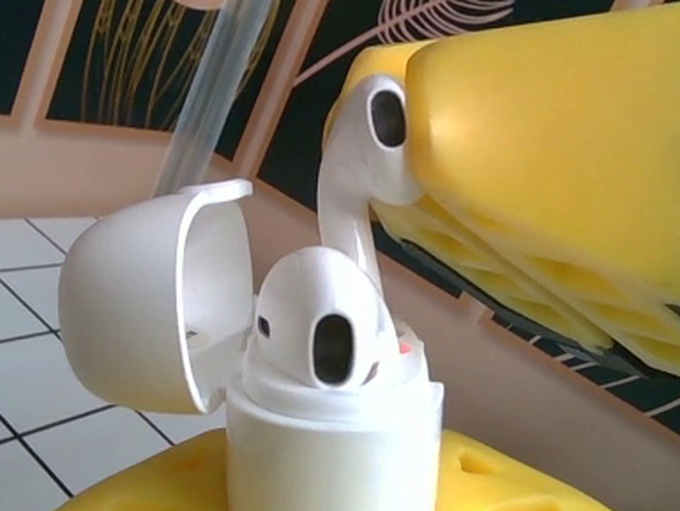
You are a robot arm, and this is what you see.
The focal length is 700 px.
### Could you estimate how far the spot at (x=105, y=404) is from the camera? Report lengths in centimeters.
53.6 cm

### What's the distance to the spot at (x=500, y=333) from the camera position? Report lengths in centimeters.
77.0 cm

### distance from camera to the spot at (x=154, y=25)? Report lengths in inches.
31.1 in

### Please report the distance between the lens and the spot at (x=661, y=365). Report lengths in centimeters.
10.7 cm

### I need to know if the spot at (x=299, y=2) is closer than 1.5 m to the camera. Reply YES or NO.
YES

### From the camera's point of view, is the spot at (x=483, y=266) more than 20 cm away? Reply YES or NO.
NO

